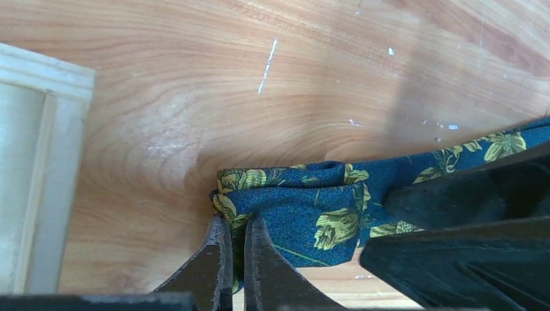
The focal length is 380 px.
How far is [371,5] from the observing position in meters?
0.183

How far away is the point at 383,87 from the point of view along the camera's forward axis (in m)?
0.197

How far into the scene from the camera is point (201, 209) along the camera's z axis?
0.503 feet

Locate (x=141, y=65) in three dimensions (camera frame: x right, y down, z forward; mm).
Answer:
(-47, -31, 131)

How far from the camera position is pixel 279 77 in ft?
0.535

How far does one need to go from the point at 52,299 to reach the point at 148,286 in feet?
0.407

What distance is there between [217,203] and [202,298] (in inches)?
2.72

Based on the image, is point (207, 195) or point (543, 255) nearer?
point (543, 255)

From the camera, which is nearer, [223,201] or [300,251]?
[223,201]

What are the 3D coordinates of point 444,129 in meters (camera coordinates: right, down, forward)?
(0.097, -0.015, 0.230)

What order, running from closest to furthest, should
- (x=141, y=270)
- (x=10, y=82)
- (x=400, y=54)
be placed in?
(x=10, y=82) → (x=141, y=270) → (x=400, y=54)

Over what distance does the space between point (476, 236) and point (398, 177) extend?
0.238 feet

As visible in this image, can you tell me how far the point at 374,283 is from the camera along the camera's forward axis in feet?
0.726

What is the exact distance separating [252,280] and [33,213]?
0.160 ft

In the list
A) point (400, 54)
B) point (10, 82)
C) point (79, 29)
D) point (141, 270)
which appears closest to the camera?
point (10, 82)

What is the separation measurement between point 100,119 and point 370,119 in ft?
0.418

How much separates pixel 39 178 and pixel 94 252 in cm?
6.7

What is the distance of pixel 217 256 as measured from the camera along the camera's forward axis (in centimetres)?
9.7

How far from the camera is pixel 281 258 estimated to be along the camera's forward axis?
99mm

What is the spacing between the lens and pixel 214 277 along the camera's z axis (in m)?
0.084

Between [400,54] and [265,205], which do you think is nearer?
[265,205]

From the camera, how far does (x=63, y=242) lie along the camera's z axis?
77 mm

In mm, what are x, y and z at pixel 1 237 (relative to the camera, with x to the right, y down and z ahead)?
(-88, 26, 114)
